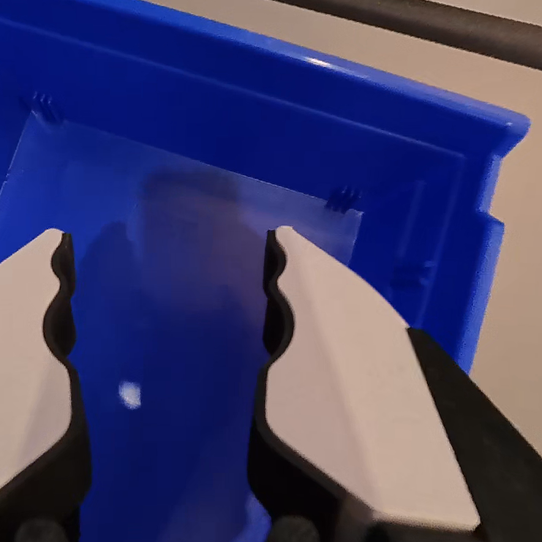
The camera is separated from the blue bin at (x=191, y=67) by 17.6 cm.
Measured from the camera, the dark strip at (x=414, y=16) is 28.5 cm away.
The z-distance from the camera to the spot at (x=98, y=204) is 24.2 cm.
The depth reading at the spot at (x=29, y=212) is 23.6 cm.
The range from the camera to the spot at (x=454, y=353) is 16.2 cm.
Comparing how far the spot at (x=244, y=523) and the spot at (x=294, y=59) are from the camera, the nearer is the spot at (x=294, y=59).
